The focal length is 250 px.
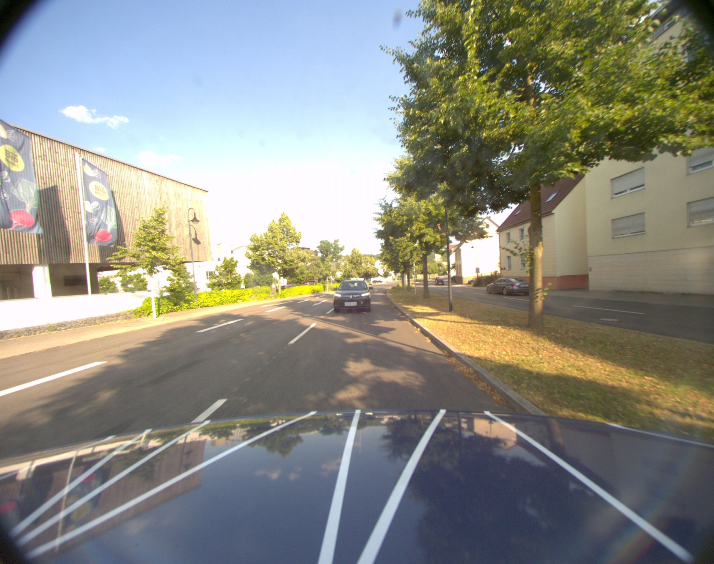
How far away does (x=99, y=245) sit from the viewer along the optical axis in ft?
40.6

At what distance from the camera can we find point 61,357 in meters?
6.46

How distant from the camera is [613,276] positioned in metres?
16.7

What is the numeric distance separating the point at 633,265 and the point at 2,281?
1456 inches

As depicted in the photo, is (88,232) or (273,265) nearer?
(88,232)

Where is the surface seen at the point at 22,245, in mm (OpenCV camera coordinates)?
(-14397, -1683, 10745)

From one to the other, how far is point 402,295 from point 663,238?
16.3 metres

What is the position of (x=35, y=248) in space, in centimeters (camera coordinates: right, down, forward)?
(-1428, -160, 1108)

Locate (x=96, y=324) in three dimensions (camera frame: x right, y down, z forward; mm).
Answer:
(-11356, 1724, 10858)

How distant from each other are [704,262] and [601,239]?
5.58m

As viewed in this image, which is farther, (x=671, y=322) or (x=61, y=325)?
(x=61, y=325)

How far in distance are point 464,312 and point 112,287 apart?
55960mm

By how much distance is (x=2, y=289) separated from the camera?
45.5 feet

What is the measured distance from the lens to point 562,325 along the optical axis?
7243mm

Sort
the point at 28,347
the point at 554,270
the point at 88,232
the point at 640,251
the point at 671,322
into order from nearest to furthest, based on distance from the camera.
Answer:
the point at 28,347 < the point at 671,322 < the point at 88,232 < the point at 640,251 < the point at 554,270

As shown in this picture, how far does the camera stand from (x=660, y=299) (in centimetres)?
1325

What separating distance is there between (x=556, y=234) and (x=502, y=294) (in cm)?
658

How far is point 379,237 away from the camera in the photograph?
18.7m

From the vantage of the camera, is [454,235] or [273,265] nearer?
[454,235]

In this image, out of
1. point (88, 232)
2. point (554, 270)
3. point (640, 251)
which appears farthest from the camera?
point (554, 270)

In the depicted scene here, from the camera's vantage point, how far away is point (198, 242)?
60.7 feet

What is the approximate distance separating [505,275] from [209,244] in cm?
3091

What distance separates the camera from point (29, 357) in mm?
6483
